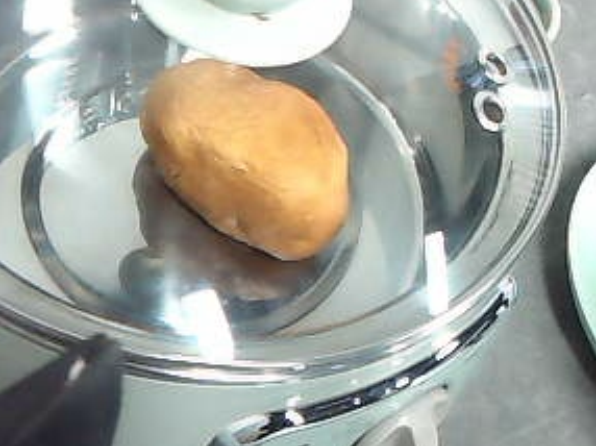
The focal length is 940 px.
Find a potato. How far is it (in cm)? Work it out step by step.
Location: (246, 149)
Endpoints: (144, 108), (347, 200)
Size in the image = √((347 - 144)² + (200 - 108)²) = 223 px
Actual size ≈ 8.4 cm
Distance = focal length · actual size / size in the image = 940 · 8.4 / 223 = 35.4 cm
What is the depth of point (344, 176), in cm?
36.4
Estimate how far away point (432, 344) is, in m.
0.29
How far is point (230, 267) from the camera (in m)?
0.38
